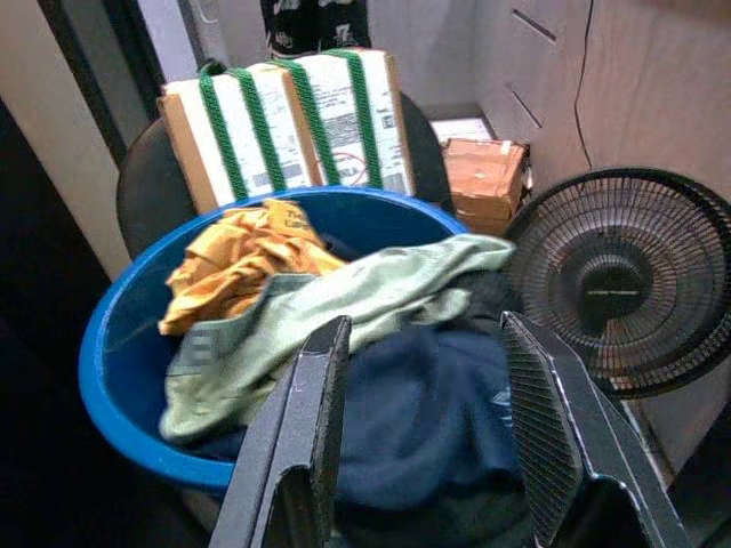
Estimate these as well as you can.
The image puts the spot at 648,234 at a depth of 61.4 cm.
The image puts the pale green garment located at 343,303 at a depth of 33.6 cm.
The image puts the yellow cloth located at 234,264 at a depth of 40.3 cm.
